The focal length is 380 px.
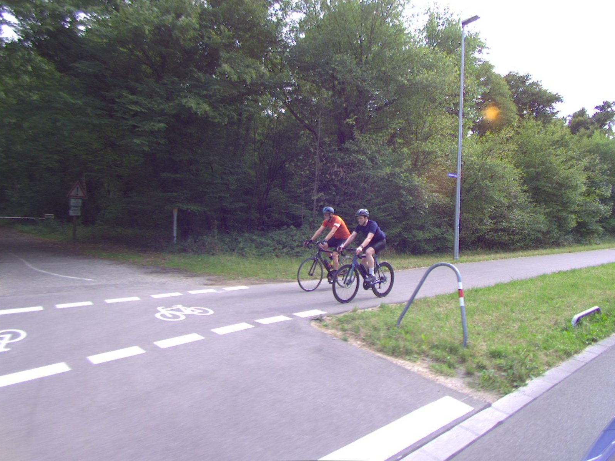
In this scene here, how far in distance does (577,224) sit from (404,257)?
71.1 feet

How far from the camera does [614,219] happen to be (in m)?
32.7

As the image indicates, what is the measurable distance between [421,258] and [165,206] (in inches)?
363

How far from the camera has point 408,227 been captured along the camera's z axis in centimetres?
1528

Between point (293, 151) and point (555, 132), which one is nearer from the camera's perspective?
point (293, 151)

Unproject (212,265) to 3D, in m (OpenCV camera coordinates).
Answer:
(-2.74, 0.96, 11.18)

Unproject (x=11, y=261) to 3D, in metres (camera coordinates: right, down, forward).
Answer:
(-8.40, 0.83, 11.19)

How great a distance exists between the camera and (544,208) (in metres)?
21.9

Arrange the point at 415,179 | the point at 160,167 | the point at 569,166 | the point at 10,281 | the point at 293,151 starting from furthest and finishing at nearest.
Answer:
the point at 569,166, the point at 293,151, the point at 160,167, the point at 415,179, the point at 10,281

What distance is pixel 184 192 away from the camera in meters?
14.8

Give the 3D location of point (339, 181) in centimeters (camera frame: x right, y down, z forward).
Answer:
(143, -213, 1709)

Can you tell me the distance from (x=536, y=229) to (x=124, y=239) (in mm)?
19854

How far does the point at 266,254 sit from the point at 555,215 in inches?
785

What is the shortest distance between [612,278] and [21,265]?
16518 mm

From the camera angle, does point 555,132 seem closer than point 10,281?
No

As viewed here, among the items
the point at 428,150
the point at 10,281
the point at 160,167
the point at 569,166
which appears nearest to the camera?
the point at 10,281

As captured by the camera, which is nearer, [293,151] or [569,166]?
[293,151]

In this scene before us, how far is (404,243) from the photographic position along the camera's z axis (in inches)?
673

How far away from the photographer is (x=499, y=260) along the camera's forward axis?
14.4 metres

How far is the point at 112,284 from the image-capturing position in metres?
7.81

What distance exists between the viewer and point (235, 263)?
11.2m

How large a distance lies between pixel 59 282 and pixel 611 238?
1499 inches

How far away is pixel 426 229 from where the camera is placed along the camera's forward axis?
15.7 m
